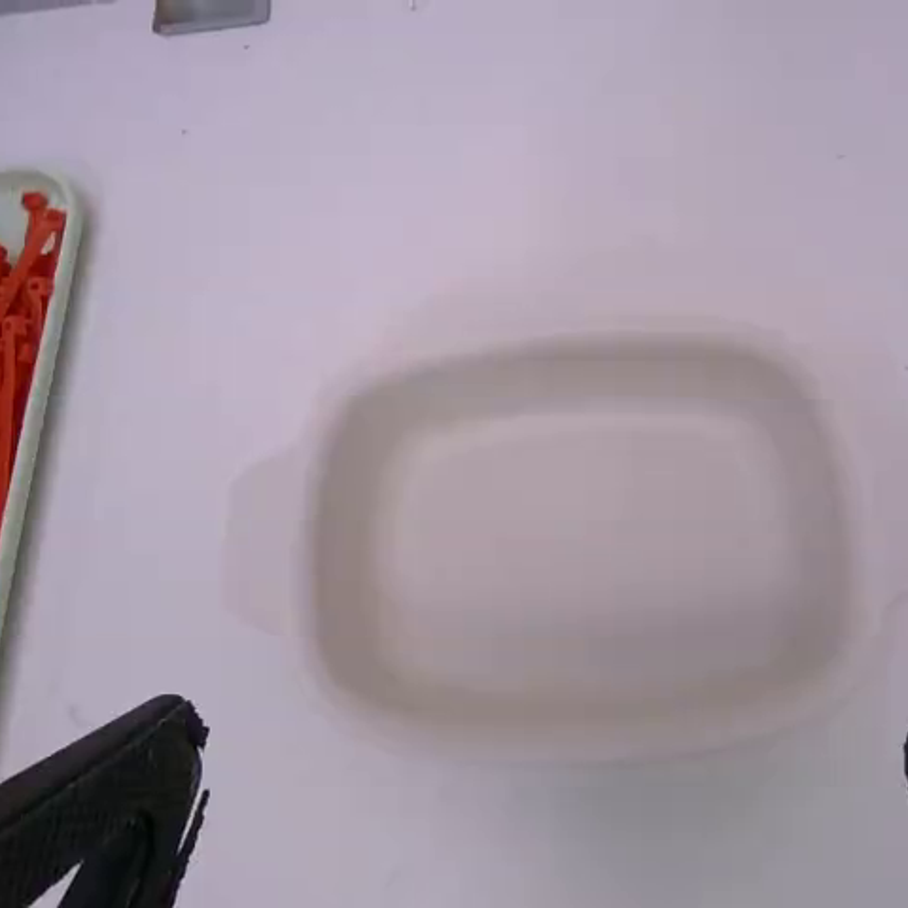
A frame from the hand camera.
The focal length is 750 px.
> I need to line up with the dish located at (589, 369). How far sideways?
0.5 inches right.
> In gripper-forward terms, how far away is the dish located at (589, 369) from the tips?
7.8 inches.
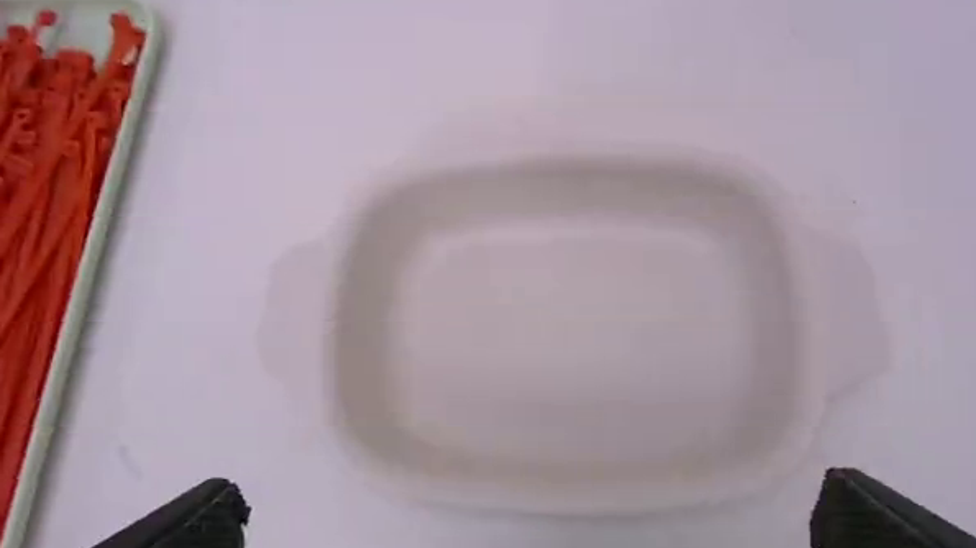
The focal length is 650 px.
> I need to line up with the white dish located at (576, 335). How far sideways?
0.8 inches right.
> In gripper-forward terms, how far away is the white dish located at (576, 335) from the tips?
6.7 inches.
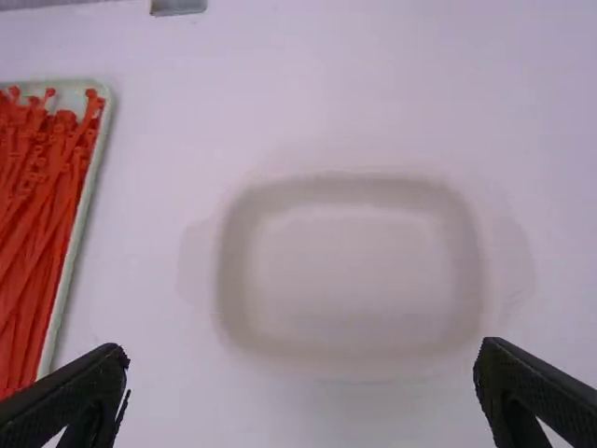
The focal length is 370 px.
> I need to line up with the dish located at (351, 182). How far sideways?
1.5 inches right.
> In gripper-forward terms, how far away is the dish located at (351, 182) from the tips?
7.7 inches.
